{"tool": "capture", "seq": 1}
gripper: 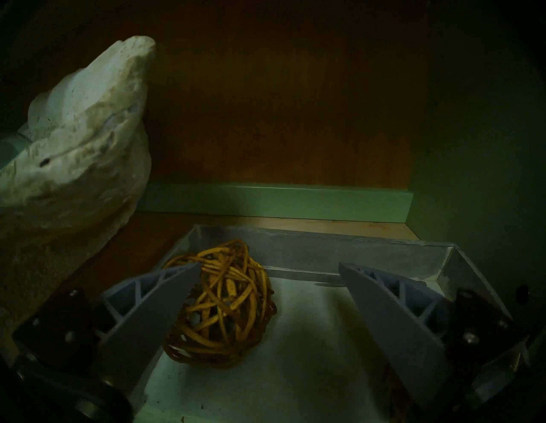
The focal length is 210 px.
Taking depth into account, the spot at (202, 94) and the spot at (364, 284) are 30.7cm apart.
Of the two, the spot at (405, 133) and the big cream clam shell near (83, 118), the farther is the spot at (405, 133).
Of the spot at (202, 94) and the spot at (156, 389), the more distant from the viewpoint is the spot at (202, 94).
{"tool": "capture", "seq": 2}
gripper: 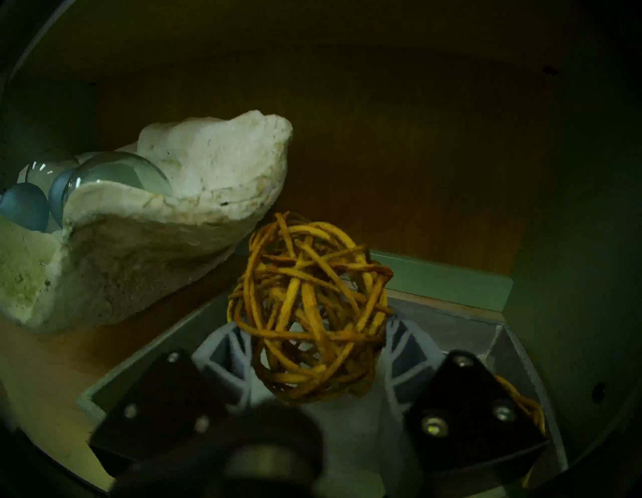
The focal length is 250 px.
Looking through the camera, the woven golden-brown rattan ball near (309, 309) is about 9.3cm away.
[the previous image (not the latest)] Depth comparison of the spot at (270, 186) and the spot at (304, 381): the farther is the spot at (270, 186).
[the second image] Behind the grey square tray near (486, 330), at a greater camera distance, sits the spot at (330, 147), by 13.4cm.
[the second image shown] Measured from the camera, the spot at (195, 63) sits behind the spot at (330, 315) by 26.7cm.
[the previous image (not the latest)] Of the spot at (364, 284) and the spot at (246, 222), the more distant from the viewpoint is the spot at (246, 222).
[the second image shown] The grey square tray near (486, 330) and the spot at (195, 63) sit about 57.2cm from each other.
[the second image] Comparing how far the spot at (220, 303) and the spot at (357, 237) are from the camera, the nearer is the spot at (220, 303).
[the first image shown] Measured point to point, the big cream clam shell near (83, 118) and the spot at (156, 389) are 16.4cm apart.
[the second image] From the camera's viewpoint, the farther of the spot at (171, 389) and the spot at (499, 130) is the spot at (499, 130).
